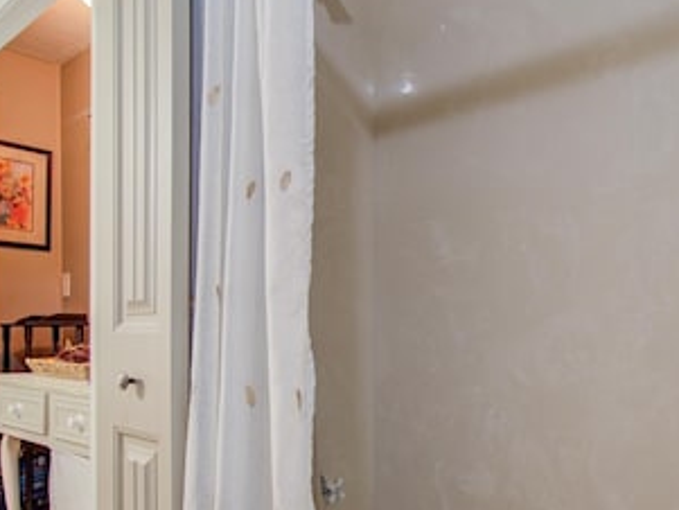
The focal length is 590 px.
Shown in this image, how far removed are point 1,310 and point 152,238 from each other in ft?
8.44

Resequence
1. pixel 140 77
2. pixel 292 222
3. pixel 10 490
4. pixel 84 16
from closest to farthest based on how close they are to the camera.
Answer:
pixel 292 222 → pixel 140 77 → pixel 10 490 → pixel 84 16

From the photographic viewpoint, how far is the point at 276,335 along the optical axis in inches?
35.5

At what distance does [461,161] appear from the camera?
165 centimetres

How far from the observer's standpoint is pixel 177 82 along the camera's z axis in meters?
1.17

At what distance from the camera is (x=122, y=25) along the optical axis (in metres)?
1.34

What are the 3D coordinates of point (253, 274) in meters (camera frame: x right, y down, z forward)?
(-0.14, 0.04, 0.99)

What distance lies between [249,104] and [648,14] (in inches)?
36.7

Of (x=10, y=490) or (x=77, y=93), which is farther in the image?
(x=77, y=93)

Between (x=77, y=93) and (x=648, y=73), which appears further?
(x=77, y=93)

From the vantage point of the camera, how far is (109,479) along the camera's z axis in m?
1.23

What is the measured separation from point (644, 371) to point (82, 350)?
7.24 ft

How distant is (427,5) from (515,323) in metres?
0.94

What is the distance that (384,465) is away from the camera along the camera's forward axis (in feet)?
5.64

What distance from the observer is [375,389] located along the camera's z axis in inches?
70.0

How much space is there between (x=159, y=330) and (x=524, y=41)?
114 centimetres

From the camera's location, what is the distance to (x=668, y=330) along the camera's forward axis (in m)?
1.23

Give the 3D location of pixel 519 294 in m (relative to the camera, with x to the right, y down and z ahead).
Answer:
(0.47, 0.11, 1.48)

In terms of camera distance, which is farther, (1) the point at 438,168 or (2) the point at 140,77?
(1) the point at 438,168

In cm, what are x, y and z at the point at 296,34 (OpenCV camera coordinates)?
(-6, -33, 96)

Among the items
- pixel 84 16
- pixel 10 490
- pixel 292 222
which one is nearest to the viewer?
pixel 292 222

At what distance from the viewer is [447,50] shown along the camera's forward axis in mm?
1715

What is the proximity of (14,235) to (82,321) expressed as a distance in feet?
2.56
